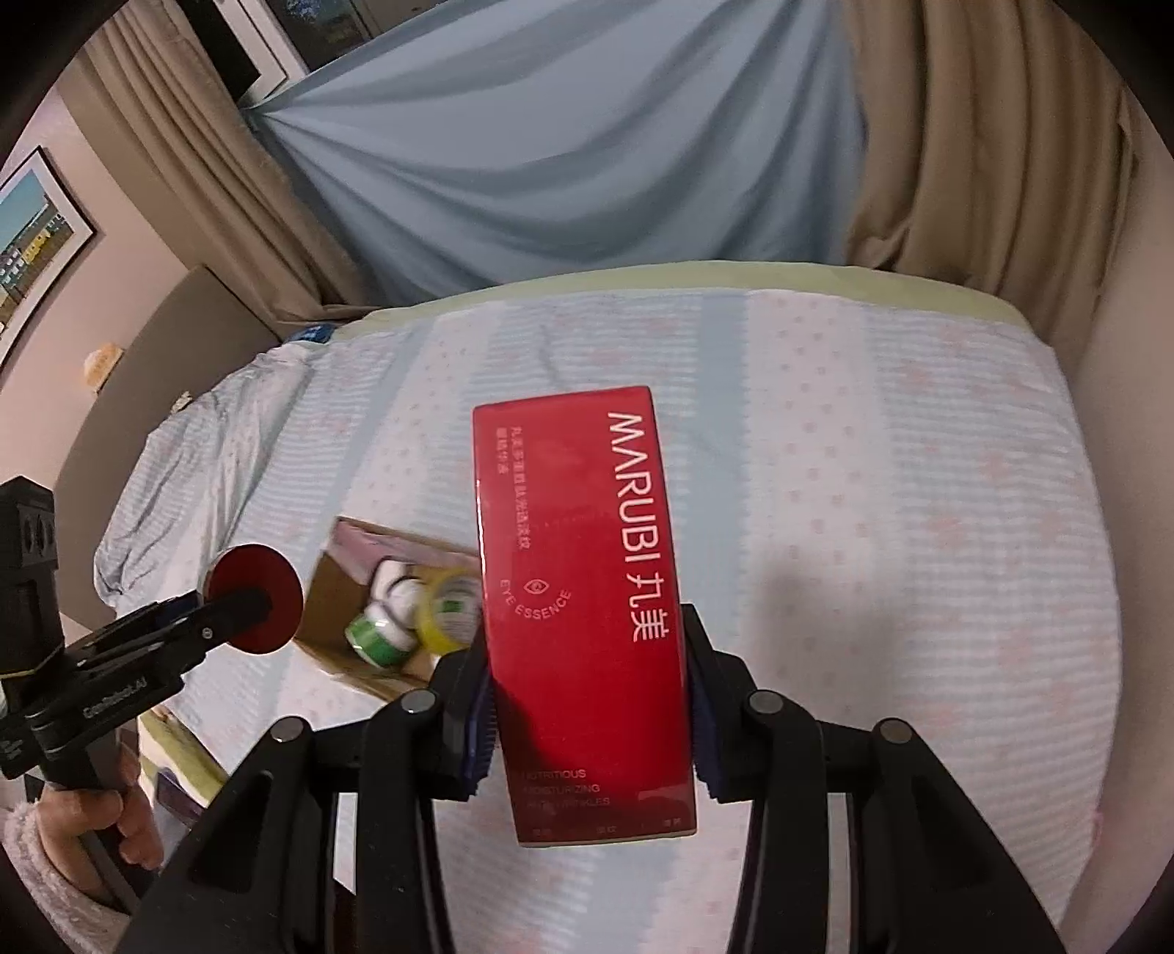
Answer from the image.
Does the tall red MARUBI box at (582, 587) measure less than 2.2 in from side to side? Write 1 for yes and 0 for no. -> 1
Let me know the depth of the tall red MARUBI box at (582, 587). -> Approximately 0.09 m.
